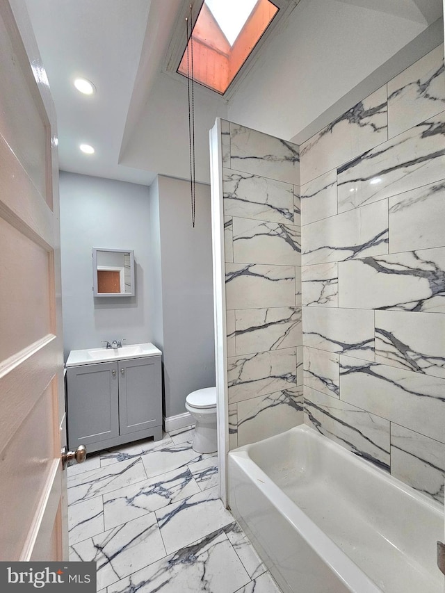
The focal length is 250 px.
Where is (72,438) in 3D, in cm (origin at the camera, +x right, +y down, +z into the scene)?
(-132, 125, 217)

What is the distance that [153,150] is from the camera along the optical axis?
2416mm

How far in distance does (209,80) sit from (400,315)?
247 centimetres

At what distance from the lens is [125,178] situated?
9.02 feet

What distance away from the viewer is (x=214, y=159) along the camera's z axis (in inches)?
66.7

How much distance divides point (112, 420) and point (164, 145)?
8.86ft

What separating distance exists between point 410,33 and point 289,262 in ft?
4.30

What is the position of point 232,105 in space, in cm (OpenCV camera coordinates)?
(10, -186, 238)

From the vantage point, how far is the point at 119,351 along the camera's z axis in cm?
268

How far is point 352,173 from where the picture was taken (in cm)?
160

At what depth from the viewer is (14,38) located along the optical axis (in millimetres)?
497

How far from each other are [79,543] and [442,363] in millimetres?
2288

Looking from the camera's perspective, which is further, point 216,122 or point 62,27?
point 216,122

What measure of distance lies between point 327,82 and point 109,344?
292 centimetres

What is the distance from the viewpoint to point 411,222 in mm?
1324

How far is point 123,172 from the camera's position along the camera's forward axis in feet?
8.53

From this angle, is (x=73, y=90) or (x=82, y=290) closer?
(x=73, y=90)

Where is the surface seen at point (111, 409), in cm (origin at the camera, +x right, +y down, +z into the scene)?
(-104, 107, 231)

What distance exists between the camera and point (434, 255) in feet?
4.07

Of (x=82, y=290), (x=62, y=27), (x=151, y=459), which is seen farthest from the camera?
(x=82, y=290)

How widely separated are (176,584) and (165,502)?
513mm

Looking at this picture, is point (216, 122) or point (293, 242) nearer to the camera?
point (216, 122)

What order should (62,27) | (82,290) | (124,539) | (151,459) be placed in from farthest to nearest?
1. (82,290)
2. (151,459)
3. (124,539)
4. (62,27)
